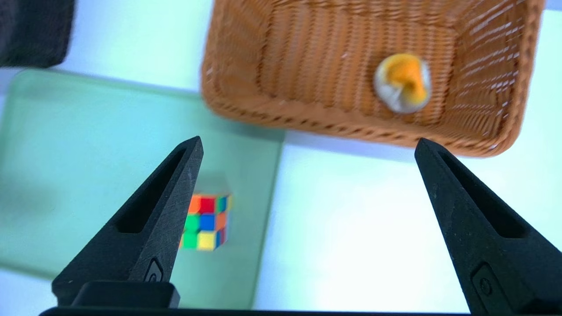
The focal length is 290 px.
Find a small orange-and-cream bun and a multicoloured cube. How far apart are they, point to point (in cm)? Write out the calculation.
Small orange-and-cream bun: pixel (403, 82), depth ≈ 31.7 cm
Multicoloured cube: pixel (207, 221), depth ≈ 29.6 cm
Offset in the image plane ≈ 26.2 cm
Depth offset = 31.7 − 29.6 = 2.1 cm
Total distance = √(offset in the image plane² + depth offset²) = √(26.2² + 2.1²) = 26.3 cm
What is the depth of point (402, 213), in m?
0.34
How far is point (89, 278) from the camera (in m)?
0.06
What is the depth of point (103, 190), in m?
0.37
